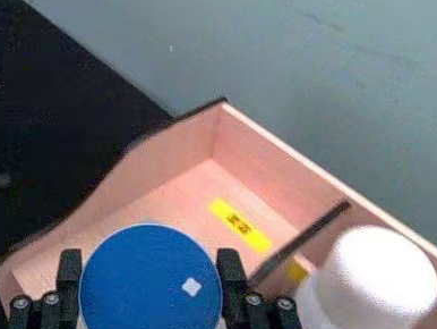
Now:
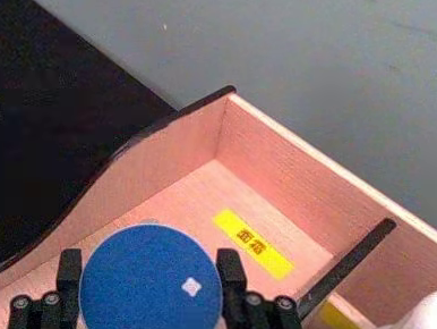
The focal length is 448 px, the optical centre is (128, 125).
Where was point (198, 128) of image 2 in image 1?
[196, 131]
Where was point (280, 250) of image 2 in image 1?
[261, 229]
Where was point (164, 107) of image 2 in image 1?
[169, 119]
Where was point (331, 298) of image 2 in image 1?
[293, 257]
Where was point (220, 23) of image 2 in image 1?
[218, 46]
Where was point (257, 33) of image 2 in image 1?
[249, 55]
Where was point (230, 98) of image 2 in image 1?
[223, 107]
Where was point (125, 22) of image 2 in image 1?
[135, 43]
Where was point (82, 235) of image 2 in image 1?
[99, 215]
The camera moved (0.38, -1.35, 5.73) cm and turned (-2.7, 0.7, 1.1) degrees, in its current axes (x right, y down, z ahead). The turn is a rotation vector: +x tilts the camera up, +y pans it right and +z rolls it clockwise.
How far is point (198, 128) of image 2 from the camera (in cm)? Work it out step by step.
In image 1: (196, 131)
Lens distortion: small
With the camera's turn undone = (196, 131) rotated by (2.7, -0.7, -1.1) degrees = (190, 109)
Disparity in y = 109 - 128 = -19 px
Pixels from centre = 109 - 125 = -16 px
Depth = (focal length · move down - pixels from centre · move ahead) / disparity = (448 · (-1.35) - (-16) · 5.73) / (-19) = (-604.8 - (-91.68)) / (-19) = -513.12 / (-19) = 27.0 cm
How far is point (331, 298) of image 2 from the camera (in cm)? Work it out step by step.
In image 1: (293, 257)
Lens distortion: small
With the camera's turn undone = (293, 257) rotated by (2.7, -0.7, -1.1) degrees = (287, 231)
Disparity in y = 231 - 298 = -67 px
Pixels from centre = 231 - 125 = 106 px
Depth = (focal length · move down - pixels from centre · move ahead) / disparity = (448 · (-1.35) - 106 · 5.73) / (-67) = (-604.8 - 607.38) / (-67) = -1212.18 / (-67) = 18.1 cm
